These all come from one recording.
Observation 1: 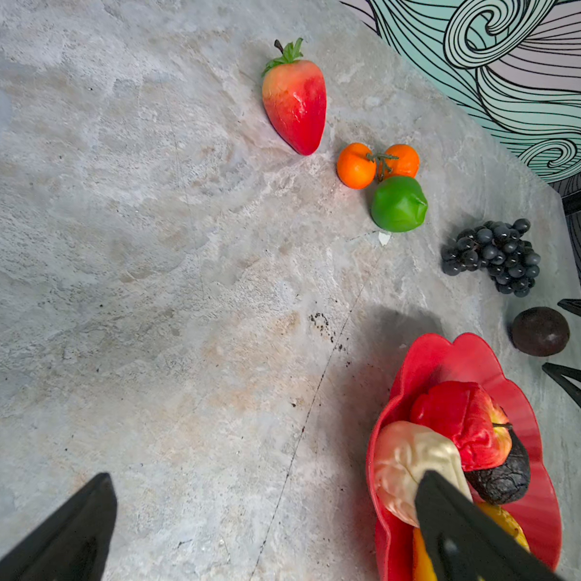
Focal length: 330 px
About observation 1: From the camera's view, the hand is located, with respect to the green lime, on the left.
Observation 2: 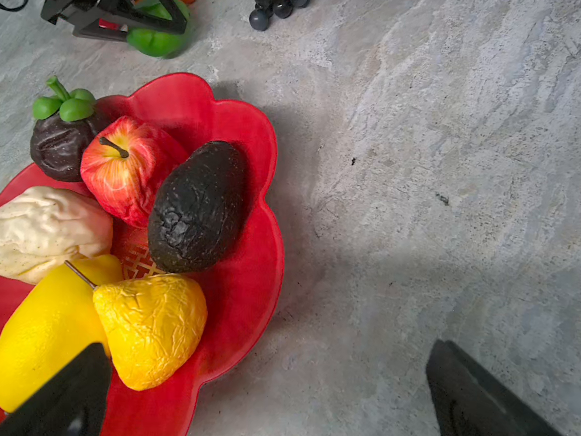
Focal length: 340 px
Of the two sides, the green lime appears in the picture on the left.
